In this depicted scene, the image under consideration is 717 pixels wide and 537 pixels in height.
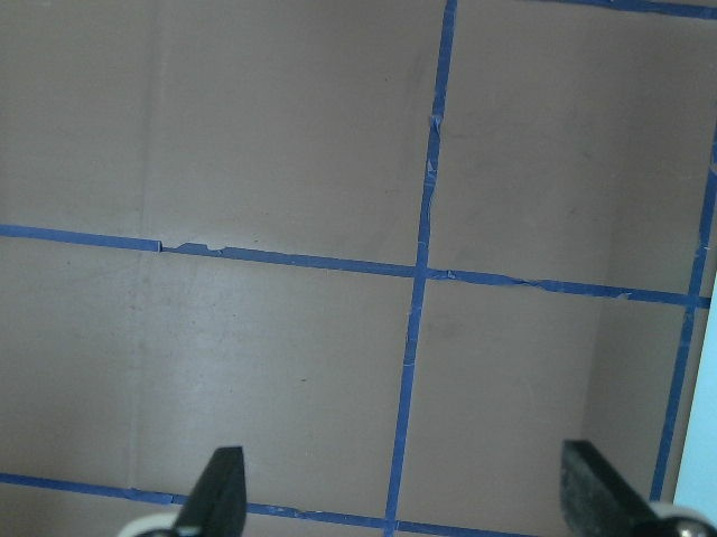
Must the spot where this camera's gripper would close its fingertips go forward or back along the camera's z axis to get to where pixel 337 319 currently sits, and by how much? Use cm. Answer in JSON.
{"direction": "forward", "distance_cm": 30.7}

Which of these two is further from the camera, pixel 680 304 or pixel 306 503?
pixel 306 503

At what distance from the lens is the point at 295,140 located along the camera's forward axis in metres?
0.450

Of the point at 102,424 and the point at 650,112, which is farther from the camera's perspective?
the point at 102,424

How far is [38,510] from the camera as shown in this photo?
1.645ft

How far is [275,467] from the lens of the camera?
0.487 metres

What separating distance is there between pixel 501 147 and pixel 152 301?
33.7 centimetres

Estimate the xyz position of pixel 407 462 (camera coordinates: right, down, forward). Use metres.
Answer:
(0.043, 0.180, 0.481)

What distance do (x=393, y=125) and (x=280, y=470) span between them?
1.084 feet

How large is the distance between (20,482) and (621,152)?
0.631 meters

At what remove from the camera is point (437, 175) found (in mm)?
449

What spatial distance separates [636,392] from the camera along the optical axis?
18.32 inches

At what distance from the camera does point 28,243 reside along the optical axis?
0.470m

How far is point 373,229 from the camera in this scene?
1.498 ft

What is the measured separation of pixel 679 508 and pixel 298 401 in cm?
35.9

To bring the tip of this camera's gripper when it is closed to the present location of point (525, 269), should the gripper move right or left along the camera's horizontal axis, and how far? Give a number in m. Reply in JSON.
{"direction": "right", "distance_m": 0.133}

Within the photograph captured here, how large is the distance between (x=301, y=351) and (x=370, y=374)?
2.57 inches

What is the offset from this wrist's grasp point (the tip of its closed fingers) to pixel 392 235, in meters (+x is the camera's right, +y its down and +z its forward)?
(0.016, -0.087, 0.296)

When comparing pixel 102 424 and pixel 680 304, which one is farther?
pixel 102 424

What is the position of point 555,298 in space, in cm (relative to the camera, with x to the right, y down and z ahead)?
(17.1, 2.6, 45.8)

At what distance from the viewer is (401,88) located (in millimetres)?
441

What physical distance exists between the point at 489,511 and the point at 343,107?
0.390 metres

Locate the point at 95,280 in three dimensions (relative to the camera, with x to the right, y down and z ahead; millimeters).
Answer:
(-240, 11, 472)

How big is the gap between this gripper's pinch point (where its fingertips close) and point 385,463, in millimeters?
345

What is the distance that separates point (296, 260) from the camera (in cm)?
46.2
